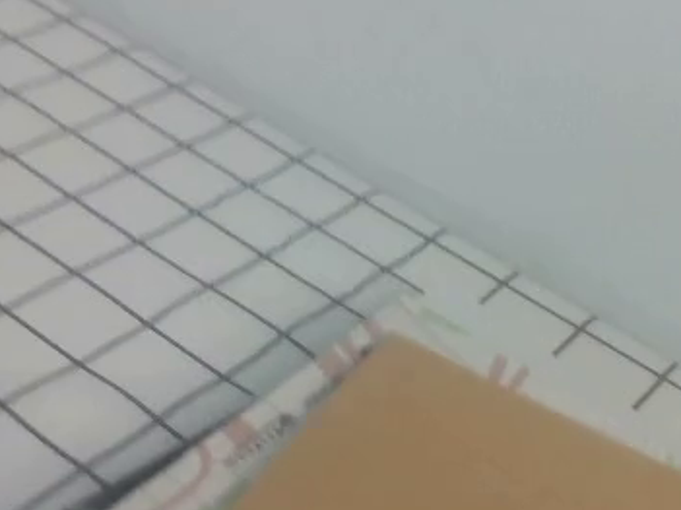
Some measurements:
Which one's further back, the spot at (x=53, y=276) or the spot at (x=487, y=404)?
That's the spot at (x=53, y=276).

Would you say the spot at (x=390, y=49) sits under 100 cm away from the camera? (Y/N)
Y.

In terms of distance from the camera, by what margin does the spot at (x=454, y=169) exceed the spot at (x=453, y=342)? No need to be exact.
Roughly 14 cm.

Which is the far one, the spot at (x=357, y=107) or the spot at (x=45, y=332)?
The spot at (x=357, y=107) sits farther back.

Compute the norm of the vector from the spot at (x=453, y=342) to the spot at (x=390, y=49). No need to be exact.
Straight line: 20 cm.

how far between the spot at (x=454, y=169) and the spot at (x=487, y=404)
No need to be exact.
That's roughly 21 cm.

